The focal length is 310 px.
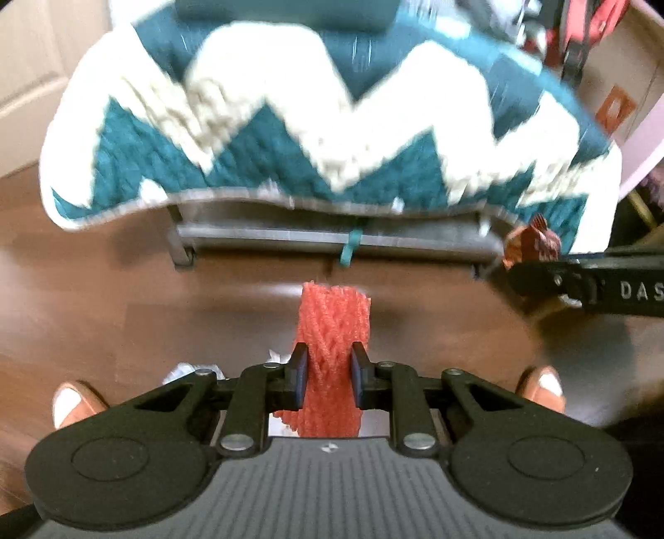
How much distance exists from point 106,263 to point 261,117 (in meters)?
0.426

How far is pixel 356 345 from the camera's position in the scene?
13.8 cm

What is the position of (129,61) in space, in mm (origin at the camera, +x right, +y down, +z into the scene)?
(-156, -166, 160)

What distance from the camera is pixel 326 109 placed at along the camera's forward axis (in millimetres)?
223

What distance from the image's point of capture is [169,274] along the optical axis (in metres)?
0.468

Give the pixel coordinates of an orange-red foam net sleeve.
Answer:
[334,319]

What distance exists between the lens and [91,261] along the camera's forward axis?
448 mm

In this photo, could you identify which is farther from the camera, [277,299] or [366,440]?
[277,299]

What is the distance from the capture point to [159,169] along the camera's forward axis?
26.4cm

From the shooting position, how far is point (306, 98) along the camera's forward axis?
0.213m

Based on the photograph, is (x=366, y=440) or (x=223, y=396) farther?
(x=223, y=396)

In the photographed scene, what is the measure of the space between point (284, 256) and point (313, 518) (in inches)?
19.32

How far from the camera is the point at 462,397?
78mm

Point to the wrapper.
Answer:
[535, 244]

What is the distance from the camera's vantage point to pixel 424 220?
0.467 m

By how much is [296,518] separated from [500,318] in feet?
1.990

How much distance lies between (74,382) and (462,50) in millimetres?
677

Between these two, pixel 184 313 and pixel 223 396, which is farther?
pixel 184 313

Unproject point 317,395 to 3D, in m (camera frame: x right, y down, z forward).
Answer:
(-0.006, 0.055, 0.137)
